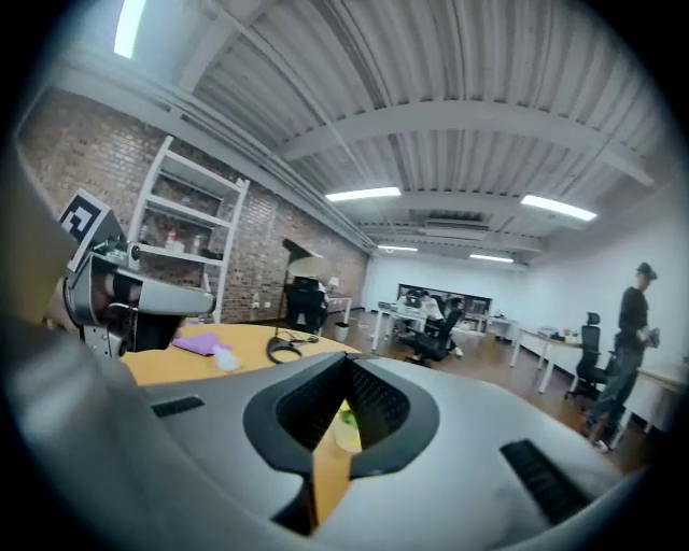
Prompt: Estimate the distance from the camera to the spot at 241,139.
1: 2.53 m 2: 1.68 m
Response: 2: 1.68 m

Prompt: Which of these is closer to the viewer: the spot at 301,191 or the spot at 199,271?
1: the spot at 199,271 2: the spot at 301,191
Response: 1: the spot at 199,271

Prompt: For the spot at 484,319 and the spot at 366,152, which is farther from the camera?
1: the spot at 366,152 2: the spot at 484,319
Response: 2: the spot at 484,319

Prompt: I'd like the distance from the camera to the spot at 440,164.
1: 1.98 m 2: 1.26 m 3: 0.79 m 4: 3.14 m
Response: 1: 1.98 m

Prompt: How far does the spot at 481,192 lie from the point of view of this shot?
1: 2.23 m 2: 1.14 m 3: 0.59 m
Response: 1: 2.23 m

